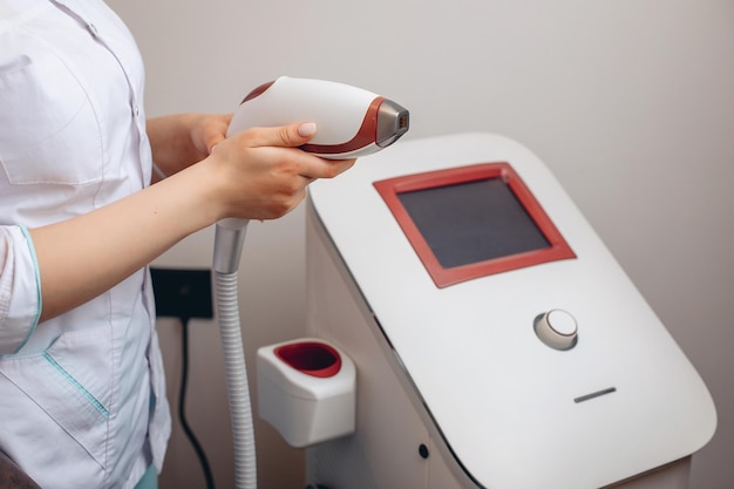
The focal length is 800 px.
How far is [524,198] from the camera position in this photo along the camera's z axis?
1.12 m

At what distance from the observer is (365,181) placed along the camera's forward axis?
41.9 inches

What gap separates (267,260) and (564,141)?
0.58 m

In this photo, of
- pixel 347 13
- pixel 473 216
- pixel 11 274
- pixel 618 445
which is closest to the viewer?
pixel 11 274

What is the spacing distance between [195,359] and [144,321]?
56 centimetres

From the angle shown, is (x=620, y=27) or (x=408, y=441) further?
(x=620, y=27)

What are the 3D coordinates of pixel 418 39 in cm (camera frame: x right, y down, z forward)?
(9, -34, 134)

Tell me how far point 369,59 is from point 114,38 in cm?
57

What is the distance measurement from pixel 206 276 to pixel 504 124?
596 millimetres

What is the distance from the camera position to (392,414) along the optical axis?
0.96 meters

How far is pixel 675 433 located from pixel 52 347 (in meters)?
0.70

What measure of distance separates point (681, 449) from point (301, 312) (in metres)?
0.75

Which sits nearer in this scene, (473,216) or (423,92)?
(473,216)

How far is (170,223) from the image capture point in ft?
2.41

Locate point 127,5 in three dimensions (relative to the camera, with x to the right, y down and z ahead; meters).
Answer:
(-0.38, -0.38, 1.26)

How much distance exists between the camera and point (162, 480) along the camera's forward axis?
5.13ft

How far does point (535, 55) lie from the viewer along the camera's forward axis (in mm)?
1385

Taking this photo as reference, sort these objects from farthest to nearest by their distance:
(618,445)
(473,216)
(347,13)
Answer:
(347,13), (473,216), (618,445)

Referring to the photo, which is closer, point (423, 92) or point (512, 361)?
point (512, 361)

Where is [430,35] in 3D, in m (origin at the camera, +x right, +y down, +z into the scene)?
(0.11, -0.35, 1.34)

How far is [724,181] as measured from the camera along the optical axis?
4.85 ft

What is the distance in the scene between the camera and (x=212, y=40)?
4.23 ft

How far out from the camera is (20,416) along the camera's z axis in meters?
0.77
